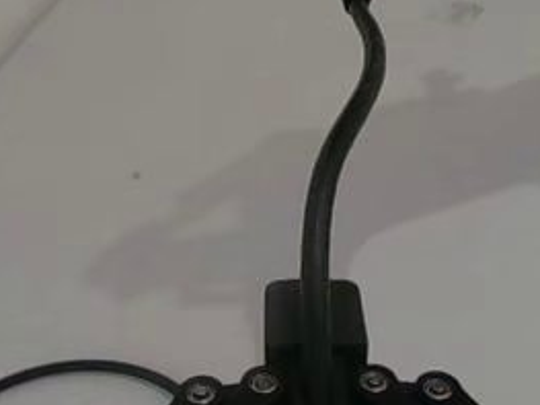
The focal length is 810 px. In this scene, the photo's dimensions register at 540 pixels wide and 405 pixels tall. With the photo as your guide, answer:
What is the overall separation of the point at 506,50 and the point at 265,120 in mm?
128

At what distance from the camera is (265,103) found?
0.431 metres

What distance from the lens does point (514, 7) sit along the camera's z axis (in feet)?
1.440

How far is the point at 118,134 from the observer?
44.0cm

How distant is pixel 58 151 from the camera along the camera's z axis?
0.441m

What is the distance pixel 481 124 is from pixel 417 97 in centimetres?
3.9

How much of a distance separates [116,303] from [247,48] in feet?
0.609

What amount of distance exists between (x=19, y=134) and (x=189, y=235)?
0.144m

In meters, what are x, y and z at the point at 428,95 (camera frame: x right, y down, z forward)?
(0.079, -0.053, 0.405)

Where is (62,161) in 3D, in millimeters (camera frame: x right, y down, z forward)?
(-110, -21, 434)

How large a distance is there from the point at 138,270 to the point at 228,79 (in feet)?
0.451

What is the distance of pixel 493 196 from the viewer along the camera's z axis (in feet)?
1.138

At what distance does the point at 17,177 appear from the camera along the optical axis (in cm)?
43.2

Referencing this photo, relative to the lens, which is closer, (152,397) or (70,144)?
(152,397)

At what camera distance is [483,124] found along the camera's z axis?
380mm

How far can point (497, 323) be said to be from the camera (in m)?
0.301

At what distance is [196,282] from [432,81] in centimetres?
16.1

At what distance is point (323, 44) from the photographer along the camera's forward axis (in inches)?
18.07

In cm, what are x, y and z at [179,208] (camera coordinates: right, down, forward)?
(-4.3, 0.3, 38.8)
